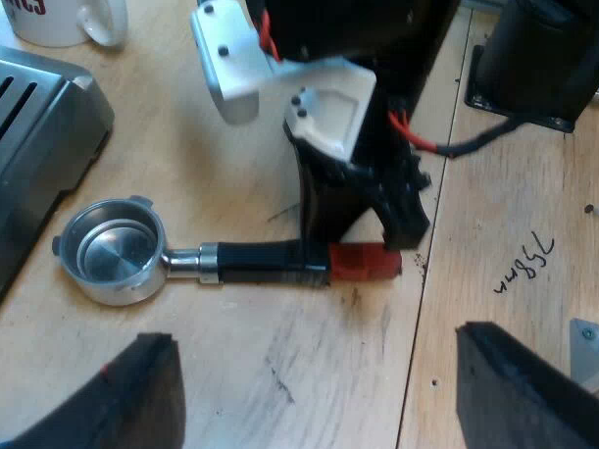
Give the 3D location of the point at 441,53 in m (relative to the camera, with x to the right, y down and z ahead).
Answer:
(0.128, -0.154, 0.544)

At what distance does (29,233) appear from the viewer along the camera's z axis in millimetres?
366

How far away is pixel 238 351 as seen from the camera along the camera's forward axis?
362 millimetres

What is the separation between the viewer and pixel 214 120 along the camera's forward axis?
468mm

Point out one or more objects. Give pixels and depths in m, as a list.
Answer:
- table (512, 187): 0.463 m
- red-lettered mug (56, 16): 0.470 m

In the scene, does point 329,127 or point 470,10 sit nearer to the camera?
point 329,127

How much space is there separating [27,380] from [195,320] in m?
0.099

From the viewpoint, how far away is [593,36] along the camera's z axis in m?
0.429

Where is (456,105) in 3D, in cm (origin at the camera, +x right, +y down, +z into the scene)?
(13.3, -10.1, 50.9)

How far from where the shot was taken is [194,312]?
1.224ft

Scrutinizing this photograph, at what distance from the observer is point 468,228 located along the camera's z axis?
435 millimetres

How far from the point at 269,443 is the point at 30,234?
0.625ft

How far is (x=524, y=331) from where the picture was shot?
1.283 ft

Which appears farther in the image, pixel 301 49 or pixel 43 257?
pixel 43 257

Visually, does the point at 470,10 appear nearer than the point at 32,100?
No

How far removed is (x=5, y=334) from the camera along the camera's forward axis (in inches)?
13.83

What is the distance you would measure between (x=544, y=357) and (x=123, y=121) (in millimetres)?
342

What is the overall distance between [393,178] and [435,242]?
0.414ft
